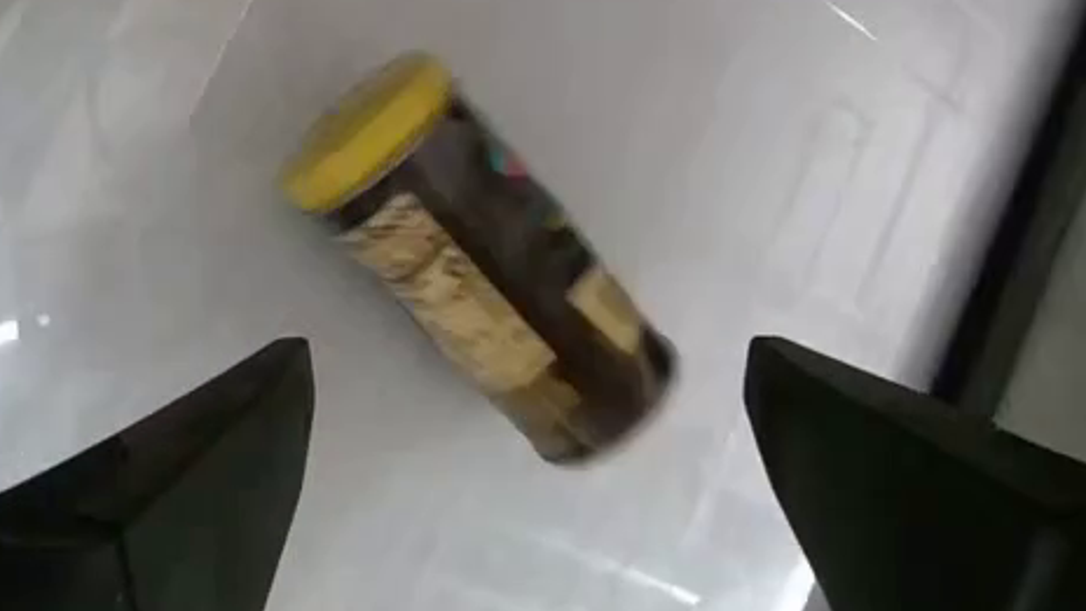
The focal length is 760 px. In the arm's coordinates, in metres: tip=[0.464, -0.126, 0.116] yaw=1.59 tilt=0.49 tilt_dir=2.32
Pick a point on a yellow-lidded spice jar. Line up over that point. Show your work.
Yellow-lidded spice jar: pixel (429, 200)
Where the gripper would land: (346, 289)
Error right in the image ≈ 0.003 m
Error up in the image ≈ 0.024 m
Image right, in the arm's axes = (cos(yaw), sin(yaw)) = (cos(1.59), sin(1.59)) = (-0.019, 1.000)
Image up, in the arm's axes = (-sin(yaw), cos(yaw)) = (-1.000, -0.019)
Move = error right * image right + error up * image up = 0.003 * (-0.019, 1.000) + 0.024 * (-1.000, -0.019) = (-0.024, 0.003) m
Goal = tip + move = (0.464, -0.126) + (-0.024, 0.003) = (0.440, -0.123) m
Length of the move = sqrt((-0.024)^2 + 0.003^2) = 0.024 m
Lined up before the move (within 0.02 m)? 0.024 >= 0.02, so no
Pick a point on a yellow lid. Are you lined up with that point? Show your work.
Yellow lid: pixel (387, 111)
Where the gripper would land: (346, 289)
Error right in the image ≈ -0.005 m (measured in the arm's xy plane; from this camera angle, the point appears right of the landing spot)
Error up in the image ≈ 0.043 m
Image right, in the arm's axes = (cos(yaw), sin(yaw)) = (cos(1.59), sin(1.59)) = (-0.019, 1.000)
Image up, in the arm's axes = (-sin(yaw), cos(yaw)) = (-1.000, -0.019)
Move = error right * image right + error up * image up = -0.005 * (-0.019, 1.000) + 0.043 * (-1.000, -0.019) = (-0.043, -0.006) m
Goal = tip + move = (0.464, -0.126) + (-0.043, -0.006) = (0.421, -0.132) m
Length of the move = sqrt((-0.043)^2 + (-0.006)^2) = 0.043 m
Lined up (within 0.02 m)? 0.043 >= 0.02, so no
